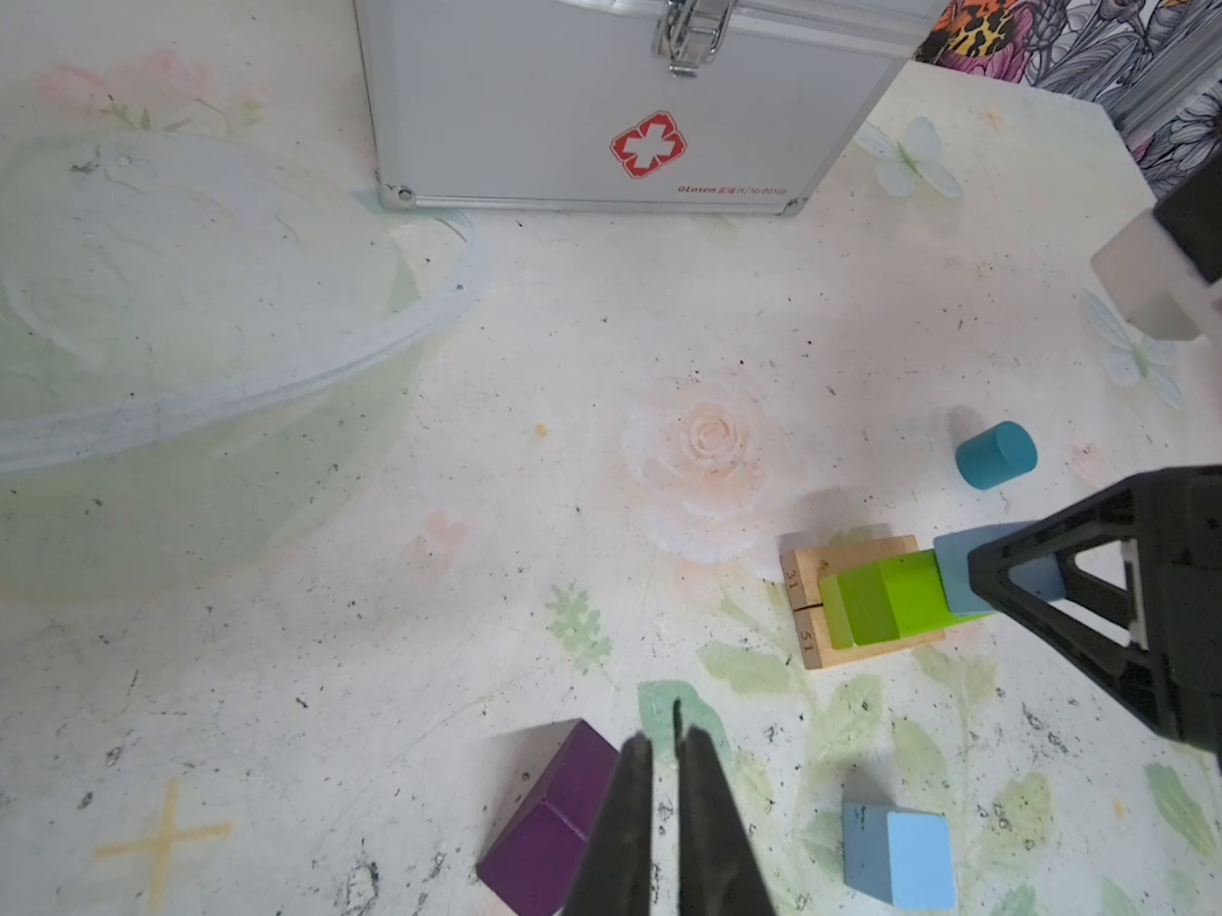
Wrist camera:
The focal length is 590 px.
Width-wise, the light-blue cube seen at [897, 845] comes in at 0.04 m.
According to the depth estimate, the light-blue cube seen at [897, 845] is 0.23 m from the camera.
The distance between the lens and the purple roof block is 0.20 m.
